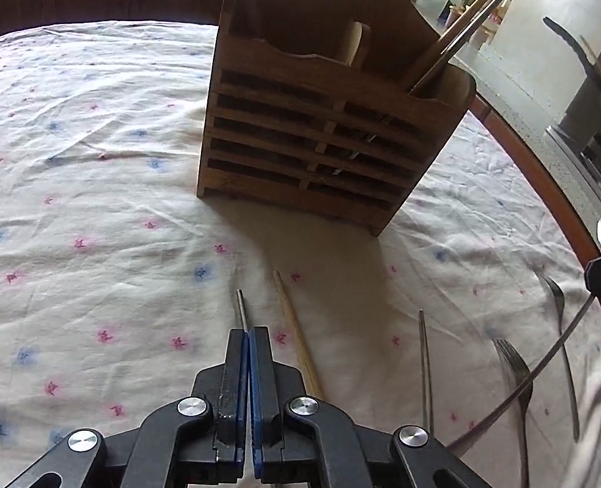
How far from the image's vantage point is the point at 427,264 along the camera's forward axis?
0.268m

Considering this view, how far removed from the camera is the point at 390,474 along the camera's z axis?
66 millimetres

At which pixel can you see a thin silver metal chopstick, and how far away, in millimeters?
(242,310), 190 millimeters

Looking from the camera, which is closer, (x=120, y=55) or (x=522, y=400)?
(x=522, y=400)

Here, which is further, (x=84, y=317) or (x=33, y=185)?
(x=33, y=185)

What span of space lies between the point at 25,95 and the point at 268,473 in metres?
0.366

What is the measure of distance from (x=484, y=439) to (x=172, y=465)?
0.721ft

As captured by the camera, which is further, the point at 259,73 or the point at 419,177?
the point at 419,177

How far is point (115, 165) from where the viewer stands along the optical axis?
0.734 feet

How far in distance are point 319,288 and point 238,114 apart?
0.114 meters

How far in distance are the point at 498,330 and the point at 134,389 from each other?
0.265 m

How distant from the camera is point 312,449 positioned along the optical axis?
0.071 meters

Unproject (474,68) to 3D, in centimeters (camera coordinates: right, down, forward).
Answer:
(40.1, -37.9, 64.6)

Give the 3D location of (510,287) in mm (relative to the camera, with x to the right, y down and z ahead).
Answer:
(203, 40, 292)

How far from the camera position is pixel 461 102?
7.12 inches

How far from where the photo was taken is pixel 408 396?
19.3cm

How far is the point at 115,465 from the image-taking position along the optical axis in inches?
2.25

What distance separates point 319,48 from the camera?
0.670ft

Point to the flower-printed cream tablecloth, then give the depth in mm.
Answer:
[32, 216], 176 mm
